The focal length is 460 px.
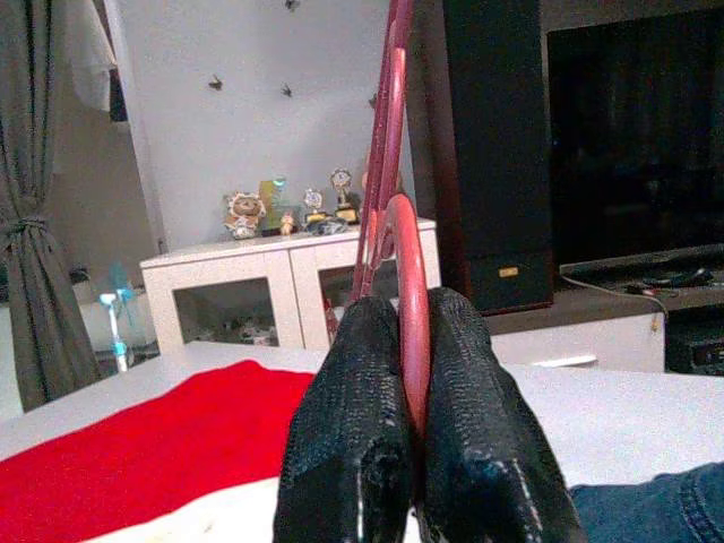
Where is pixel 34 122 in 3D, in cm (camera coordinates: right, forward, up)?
(-96.8, 134.3, 43.0)

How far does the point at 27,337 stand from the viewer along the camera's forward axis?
4.503ft

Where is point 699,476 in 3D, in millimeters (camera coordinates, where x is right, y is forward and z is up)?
(172, 231, -106)

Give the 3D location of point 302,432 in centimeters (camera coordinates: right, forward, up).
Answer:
(-0.8, 6.2, -2.3)

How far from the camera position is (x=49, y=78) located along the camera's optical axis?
133.0 centimetres

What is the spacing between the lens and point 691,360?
1.148 meters

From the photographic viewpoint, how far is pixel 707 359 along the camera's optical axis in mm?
1150

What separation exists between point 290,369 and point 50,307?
40.39 inches

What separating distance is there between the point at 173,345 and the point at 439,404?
3.944 feet

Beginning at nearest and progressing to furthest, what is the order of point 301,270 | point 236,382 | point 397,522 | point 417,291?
point 397,522 → point 417,291 → point 236,382 → point 301,270

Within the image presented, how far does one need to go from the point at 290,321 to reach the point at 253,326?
0.337 feet

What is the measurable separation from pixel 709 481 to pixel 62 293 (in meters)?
1.595

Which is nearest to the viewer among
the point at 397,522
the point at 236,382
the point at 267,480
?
the point at 397,522

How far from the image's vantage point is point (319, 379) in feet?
0.225

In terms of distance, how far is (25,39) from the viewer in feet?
4.264

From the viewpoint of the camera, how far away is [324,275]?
115.2 cm

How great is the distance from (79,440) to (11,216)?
1082mm

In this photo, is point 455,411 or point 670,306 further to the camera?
point 670,306

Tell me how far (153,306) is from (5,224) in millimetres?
623

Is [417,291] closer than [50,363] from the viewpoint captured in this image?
Yes

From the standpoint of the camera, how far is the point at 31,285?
1.366 metres

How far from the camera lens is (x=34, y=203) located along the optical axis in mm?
1369

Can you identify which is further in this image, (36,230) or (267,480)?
(36,230)
